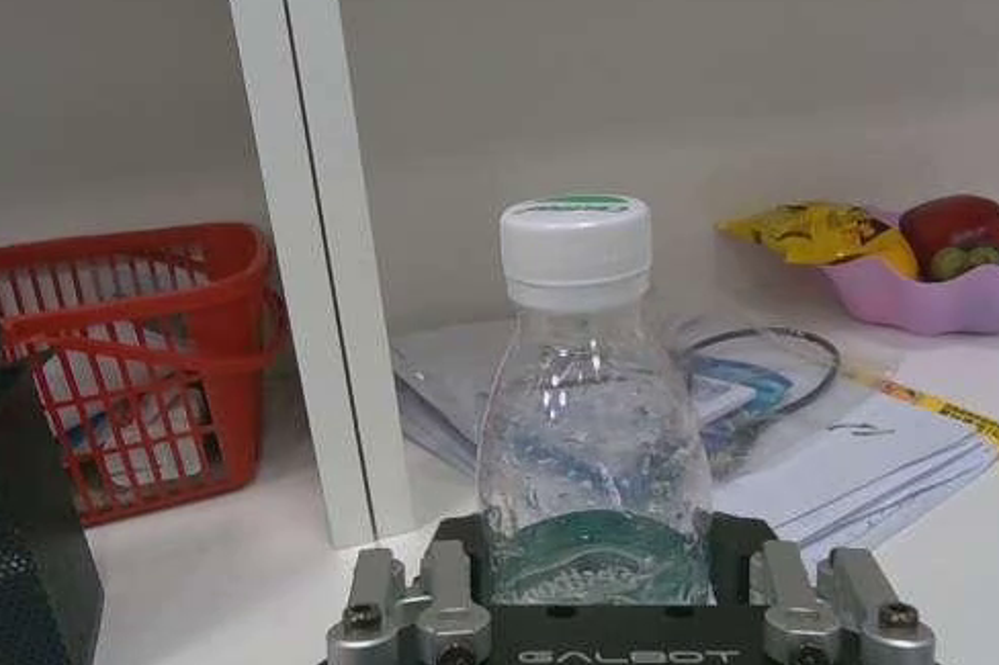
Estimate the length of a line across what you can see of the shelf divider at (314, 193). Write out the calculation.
True size ≈ 3.7 cm
Edge pixels: (267, 203), (365, 184)
Size in pixels = √((365 - 267)² + (203 - 184)²) = 100 px
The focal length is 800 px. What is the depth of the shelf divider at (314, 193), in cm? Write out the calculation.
Depth = focal length × true size / size in pixels = 800 × 3.7 / 100 = 29.6 cm
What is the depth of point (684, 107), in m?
0.60
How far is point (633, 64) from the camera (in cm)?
57.2
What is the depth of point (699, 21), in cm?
57.9
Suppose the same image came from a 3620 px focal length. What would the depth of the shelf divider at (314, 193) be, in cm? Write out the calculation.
Depth = focal length × true size / size in pixels = 3620 × 3.7 / 100 = 133.9 cm
